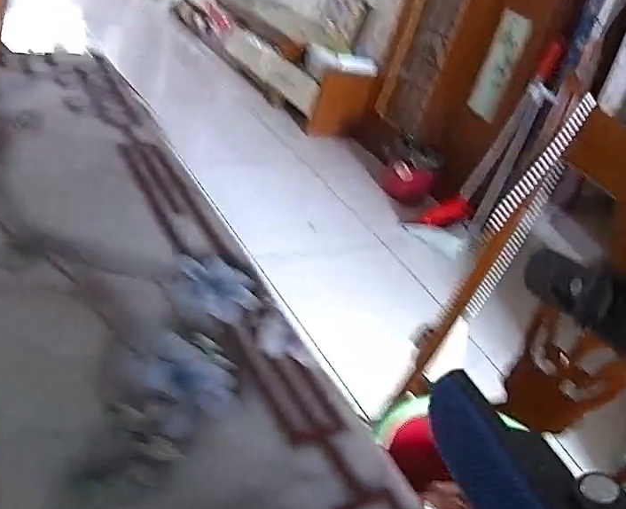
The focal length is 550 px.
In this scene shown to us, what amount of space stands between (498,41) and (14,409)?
238.0 cm

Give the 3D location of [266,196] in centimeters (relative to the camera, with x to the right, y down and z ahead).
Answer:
(-17.6, -22.2, 207.1)

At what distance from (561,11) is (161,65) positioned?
6.920 feet

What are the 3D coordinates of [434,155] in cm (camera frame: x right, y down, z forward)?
(54.6, -42.8, 236.6)

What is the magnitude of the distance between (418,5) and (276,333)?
2.444 meters

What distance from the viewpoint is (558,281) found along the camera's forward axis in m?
0.190

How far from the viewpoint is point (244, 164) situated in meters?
2.224

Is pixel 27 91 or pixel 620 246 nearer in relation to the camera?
pixel 27 91

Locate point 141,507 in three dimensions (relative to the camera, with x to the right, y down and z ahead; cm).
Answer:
(-8.0, 12.8, 24.2)

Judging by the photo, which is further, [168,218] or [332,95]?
[332,95]

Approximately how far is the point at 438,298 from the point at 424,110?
0.978m

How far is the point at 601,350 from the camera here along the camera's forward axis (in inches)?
25.03

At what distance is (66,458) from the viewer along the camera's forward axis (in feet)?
0.806

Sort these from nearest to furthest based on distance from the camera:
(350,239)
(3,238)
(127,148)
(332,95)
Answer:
(3,238) → (127,148) → (350,239) → (332,95)

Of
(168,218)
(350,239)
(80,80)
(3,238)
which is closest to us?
(3,238)

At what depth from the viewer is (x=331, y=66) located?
2531 millimetres

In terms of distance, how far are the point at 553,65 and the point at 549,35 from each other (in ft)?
0.767

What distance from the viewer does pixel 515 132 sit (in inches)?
80.60

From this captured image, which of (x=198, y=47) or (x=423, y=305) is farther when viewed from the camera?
(x=198, y=47)

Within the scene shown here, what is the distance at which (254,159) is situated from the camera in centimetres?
228.5

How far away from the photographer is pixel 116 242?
394mm

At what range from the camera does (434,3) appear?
2.360 m

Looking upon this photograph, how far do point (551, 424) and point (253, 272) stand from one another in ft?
1.649
